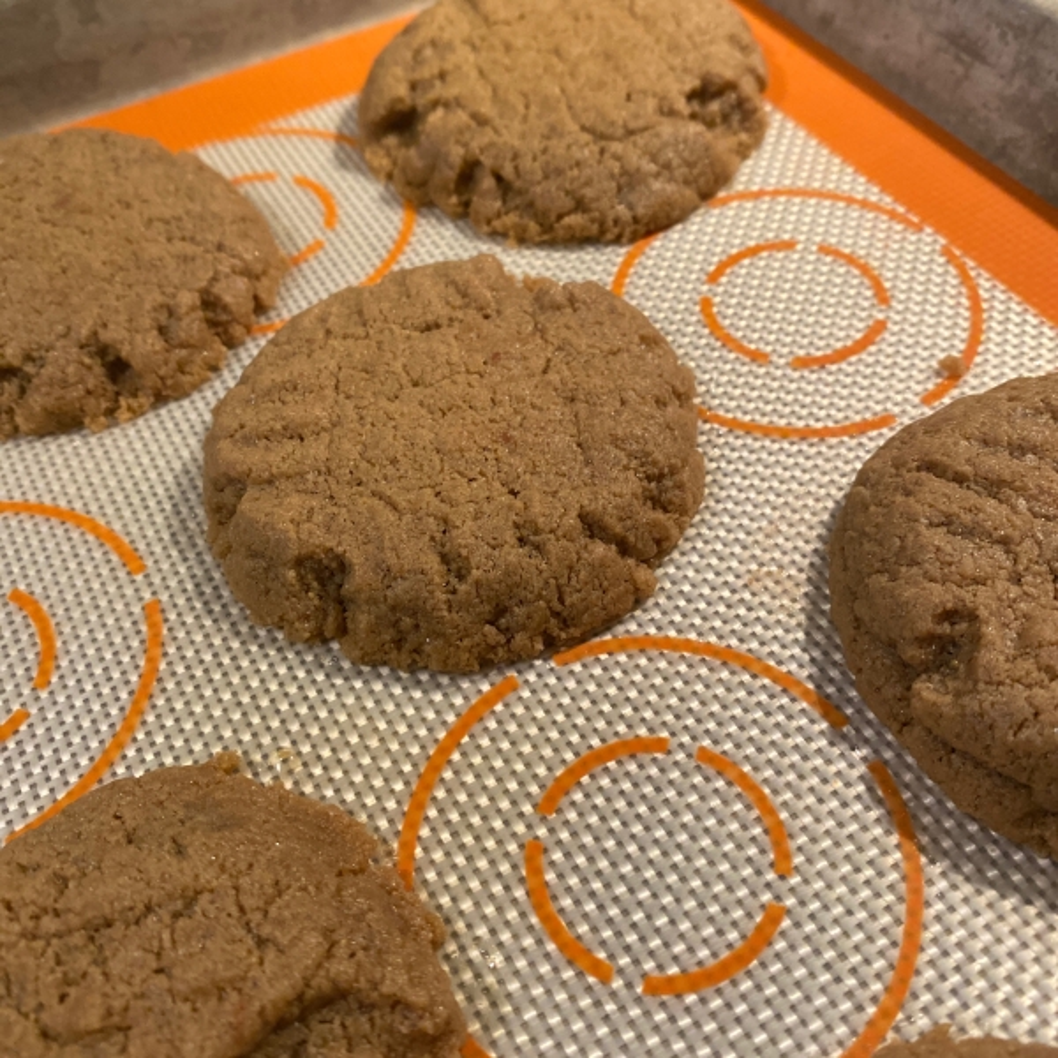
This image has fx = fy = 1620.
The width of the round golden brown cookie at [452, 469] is 2.9 inches.
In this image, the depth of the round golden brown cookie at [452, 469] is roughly 9.4 inches.
